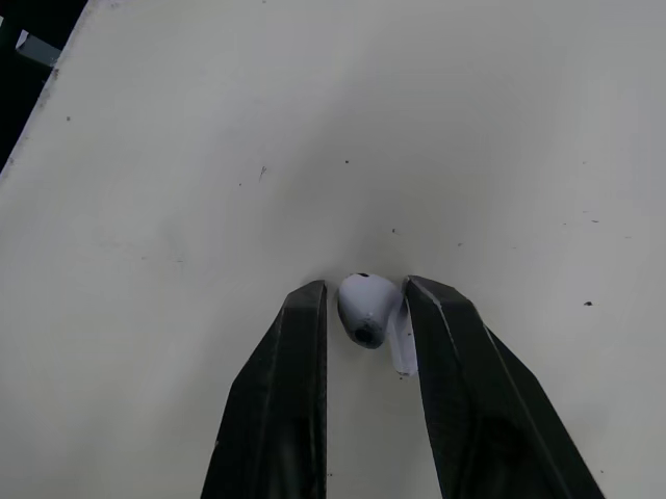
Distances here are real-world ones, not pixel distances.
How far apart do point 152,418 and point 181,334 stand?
0.027m

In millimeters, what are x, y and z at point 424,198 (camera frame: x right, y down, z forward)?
(22, -13, 102)

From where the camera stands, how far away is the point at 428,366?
3.12 inches

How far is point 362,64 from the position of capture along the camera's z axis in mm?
97

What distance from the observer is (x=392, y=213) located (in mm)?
102

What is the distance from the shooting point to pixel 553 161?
3.94 inches

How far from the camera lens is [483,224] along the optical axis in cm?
10.2

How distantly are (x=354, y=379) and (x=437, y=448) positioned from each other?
0.034m

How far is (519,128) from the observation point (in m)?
0.099

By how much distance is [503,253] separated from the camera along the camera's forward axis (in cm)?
10.2

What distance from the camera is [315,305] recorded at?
8.3cm

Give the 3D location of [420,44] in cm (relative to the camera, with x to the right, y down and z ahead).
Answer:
(2.1, -5.0, 9.6)

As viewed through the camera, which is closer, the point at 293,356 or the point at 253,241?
the point at 293,356

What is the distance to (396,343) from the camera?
0.104 m

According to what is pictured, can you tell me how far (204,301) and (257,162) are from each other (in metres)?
0.039

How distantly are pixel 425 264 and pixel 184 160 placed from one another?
65 millimetres

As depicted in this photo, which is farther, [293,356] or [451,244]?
[451,244]

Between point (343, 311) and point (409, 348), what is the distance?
20 millimetres

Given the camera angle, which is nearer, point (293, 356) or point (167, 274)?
point (293, 356)

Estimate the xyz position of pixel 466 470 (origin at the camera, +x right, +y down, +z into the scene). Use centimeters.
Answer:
(2.1, 3.5, 6.4)

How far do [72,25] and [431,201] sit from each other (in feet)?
0.325
